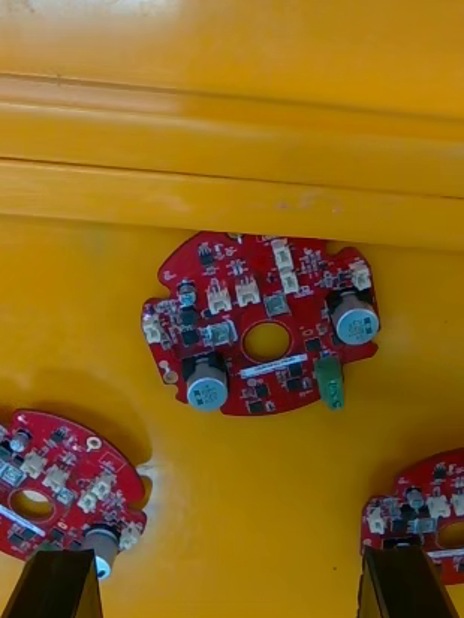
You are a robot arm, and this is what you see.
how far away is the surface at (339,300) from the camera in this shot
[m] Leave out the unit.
0.223
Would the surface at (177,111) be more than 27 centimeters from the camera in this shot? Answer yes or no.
no
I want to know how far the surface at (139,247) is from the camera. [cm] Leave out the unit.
22.9
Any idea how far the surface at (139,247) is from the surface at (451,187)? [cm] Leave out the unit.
11.9
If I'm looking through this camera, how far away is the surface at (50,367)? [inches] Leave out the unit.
9.8
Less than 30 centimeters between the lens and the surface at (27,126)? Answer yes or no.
yes
